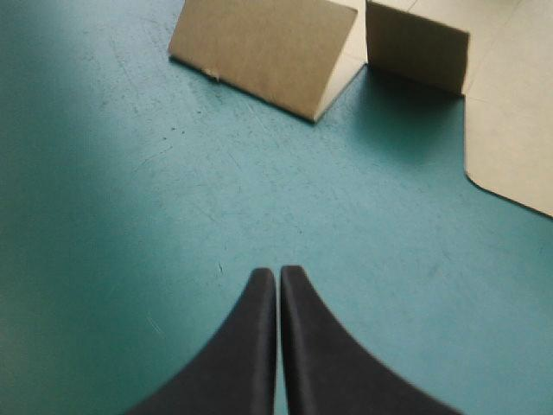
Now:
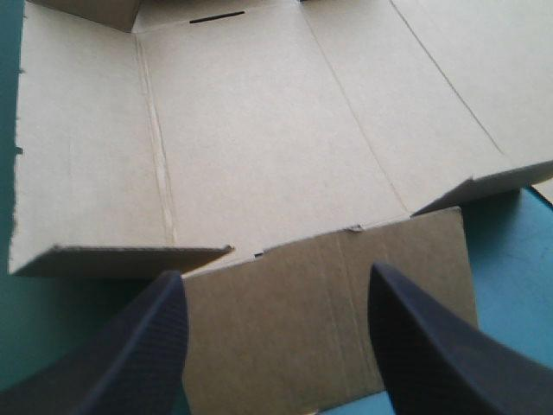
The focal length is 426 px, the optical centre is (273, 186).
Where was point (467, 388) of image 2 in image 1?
on the gripper
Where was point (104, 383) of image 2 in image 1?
on the gripper
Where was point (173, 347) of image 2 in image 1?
on the gripper
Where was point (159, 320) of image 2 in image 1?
on the gripper
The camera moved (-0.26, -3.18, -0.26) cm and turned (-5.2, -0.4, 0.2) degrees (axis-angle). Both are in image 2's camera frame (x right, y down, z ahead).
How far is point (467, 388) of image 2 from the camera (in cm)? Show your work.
Match in image 1: it moves with the camera, so can't triangulate
Depth ≈ 6.4 cm
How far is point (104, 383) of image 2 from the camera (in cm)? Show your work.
Match in image 1: it moves with the camera, so can't triangulate
Depth ≈ 6.8 cm
